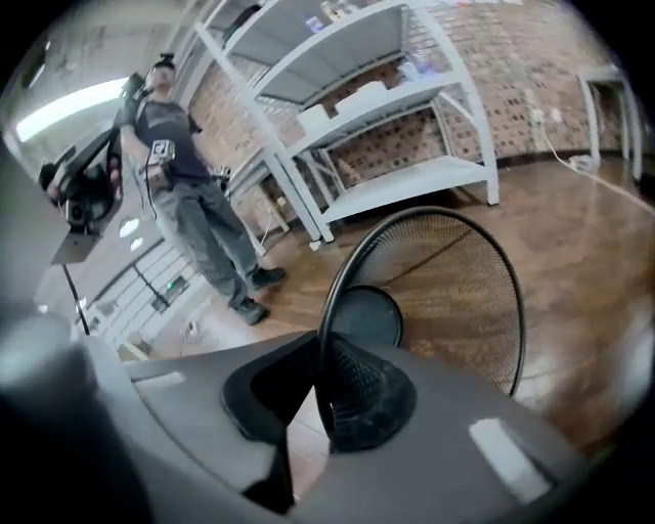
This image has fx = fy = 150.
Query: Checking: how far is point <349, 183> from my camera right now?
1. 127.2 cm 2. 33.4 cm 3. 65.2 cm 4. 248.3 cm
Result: 1. 127.2 cm
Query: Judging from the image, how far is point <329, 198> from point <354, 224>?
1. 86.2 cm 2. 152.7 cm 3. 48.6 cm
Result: 3. 48.6 cm
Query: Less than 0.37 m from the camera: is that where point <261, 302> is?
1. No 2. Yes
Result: 1. No
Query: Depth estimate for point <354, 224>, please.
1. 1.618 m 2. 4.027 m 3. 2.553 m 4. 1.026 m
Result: 4. 1.026 m
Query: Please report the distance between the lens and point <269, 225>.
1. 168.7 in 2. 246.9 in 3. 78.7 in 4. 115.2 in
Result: 3. 78.7 in
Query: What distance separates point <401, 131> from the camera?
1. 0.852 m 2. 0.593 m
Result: 1. 0.852 m
